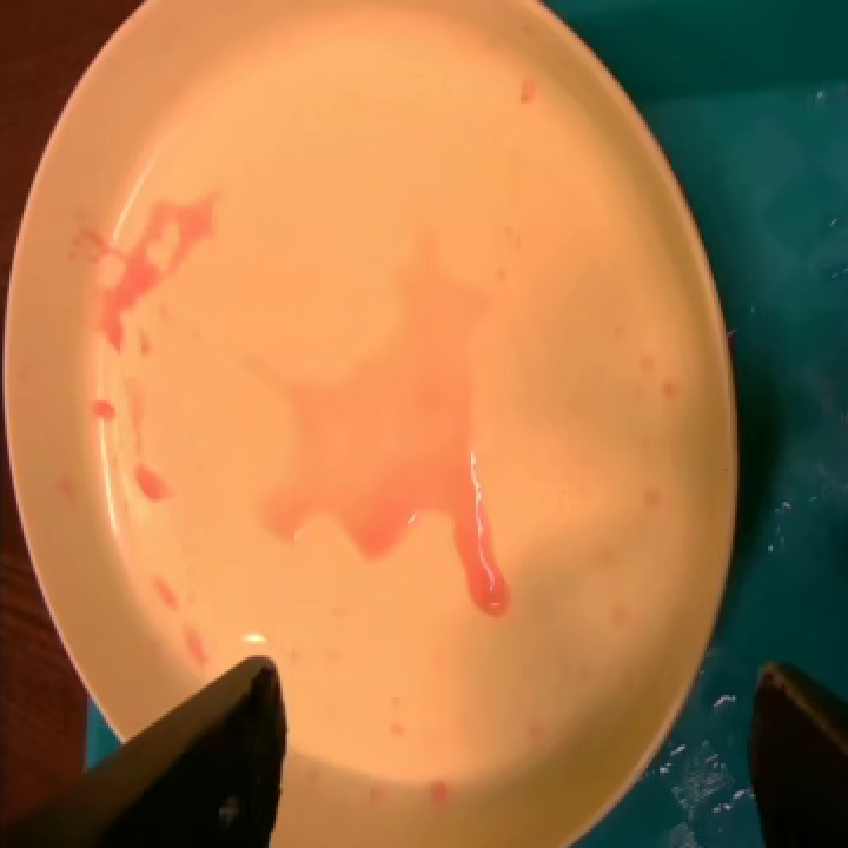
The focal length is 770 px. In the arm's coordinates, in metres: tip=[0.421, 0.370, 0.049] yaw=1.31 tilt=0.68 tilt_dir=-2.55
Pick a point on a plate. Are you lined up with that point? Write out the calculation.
Plate: at (366, 363)
Going straight down, the gripper lands at: (647, 621)
Gap right in the picture ~ -0.061 m
Gap up in the picture ~ 0.046 m
Picture right, in the arm's axes = (cos(yaw), sin(yaw)) = (cos(1.31), sin(1.31)) = (0.258, 0.966)
Picture up, in the arm's axes = (-sin(yaw), cos(yaw)) = (-0.966, 0.258)
Move = gap right * picture right + gap up * picture up = -0.061 * (0.258, 0.966) + 0.046 * (-0.966, 0.258) = (-0.060, -0.047) m
New position = tip + move = (0.421, 0.370) + (-0.060, -0.047) = (0.361, 0.323) m
Length of the move = sqrt((-0.060)**2 + (-0.047)**2) = 0.076 m
Lined up (within 0.02 m)? 0.076 >= 0.02, so no
